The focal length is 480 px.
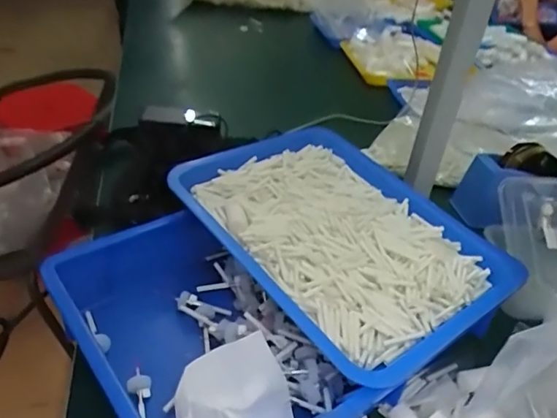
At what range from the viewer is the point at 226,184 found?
534 millimetres

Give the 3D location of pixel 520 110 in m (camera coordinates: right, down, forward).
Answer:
(0.424, -0.172, 0.849)

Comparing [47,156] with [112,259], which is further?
[47,156]

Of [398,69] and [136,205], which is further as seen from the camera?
[398,69]

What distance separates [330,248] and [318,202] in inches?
3.19

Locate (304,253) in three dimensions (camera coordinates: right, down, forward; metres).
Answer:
(0.025, 0.043, 0.466)

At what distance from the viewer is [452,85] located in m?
0.581

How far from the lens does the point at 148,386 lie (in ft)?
1.403

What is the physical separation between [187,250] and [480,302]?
1.004 ft

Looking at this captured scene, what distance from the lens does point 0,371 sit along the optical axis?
103.7 cm

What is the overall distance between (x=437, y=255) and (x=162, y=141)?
0.419 metres

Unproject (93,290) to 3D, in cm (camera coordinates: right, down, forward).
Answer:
(-18.5, 8.2, 48.5)

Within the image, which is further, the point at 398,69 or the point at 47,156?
the point at 398,69

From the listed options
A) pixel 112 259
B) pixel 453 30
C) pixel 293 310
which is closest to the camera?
pixel 293 310

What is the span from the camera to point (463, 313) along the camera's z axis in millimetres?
454

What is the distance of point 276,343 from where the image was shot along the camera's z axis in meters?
0.446

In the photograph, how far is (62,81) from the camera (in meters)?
1.036

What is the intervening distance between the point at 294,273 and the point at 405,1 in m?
1.143

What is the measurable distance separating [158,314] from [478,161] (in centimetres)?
46.7

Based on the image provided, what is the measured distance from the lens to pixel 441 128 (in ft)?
2.011

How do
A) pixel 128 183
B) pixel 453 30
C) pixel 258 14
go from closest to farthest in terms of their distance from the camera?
1. pixel 453 30
2. pixel 128 183
3. pixel 258 14

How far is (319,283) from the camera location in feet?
1.468

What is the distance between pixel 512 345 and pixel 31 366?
1.028m
